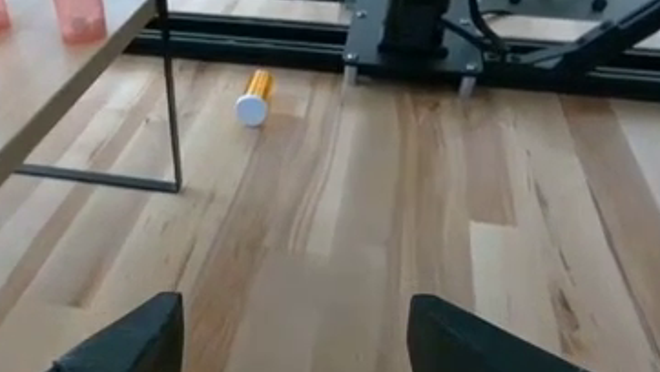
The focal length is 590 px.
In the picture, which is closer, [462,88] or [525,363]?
[525,363]

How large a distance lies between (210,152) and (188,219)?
82 mm

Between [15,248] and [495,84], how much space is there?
0.435 metres

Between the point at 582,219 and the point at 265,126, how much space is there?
0.820 ft

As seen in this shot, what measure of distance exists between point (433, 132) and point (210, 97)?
19.8 centimetres

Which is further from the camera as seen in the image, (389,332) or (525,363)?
(389,332)

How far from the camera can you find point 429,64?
0.558 meters

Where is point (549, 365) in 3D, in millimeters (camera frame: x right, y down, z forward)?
(28, 23, 79)

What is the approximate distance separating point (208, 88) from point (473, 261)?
11.70 inches

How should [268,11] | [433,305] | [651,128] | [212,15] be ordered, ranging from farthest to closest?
[268,11]
[212,15]
[651,128]
[433,305]

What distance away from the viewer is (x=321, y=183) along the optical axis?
442mm

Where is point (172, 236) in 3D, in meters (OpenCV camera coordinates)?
(-0.106, 0.033, 0.384)

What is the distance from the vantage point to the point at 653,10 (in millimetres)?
525

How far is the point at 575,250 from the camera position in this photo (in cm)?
40.1

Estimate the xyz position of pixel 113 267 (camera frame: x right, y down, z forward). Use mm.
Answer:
(-136, 51, 357)

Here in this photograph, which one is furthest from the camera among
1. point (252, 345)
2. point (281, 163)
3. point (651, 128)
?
point (651, 128)

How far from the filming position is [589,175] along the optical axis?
47.1 cm

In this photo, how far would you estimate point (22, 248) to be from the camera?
364 mm

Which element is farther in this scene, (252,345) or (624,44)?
(624,44)

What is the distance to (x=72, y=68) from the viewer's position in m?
0.255

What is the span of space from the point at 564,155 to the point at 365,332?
250 millimetres

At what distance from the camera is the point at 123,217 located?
39.6 centimetres

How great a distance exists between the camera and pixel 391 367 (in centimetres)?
31.5
